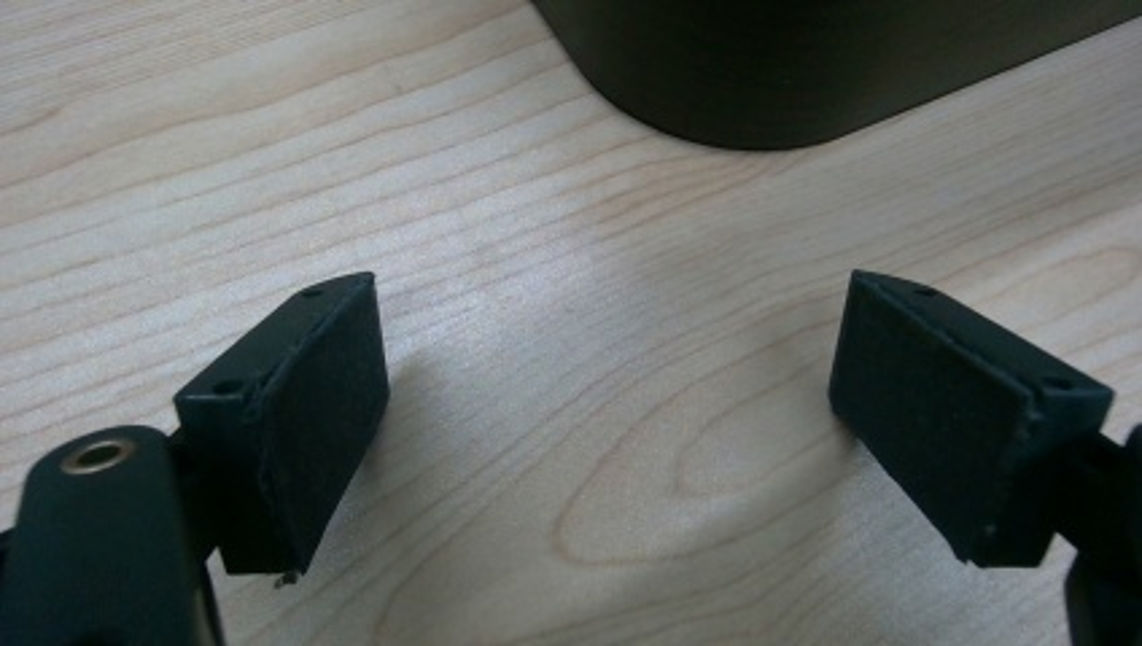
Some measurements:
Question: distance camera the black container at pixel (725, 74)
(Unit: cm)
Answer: 10.4 centimeters

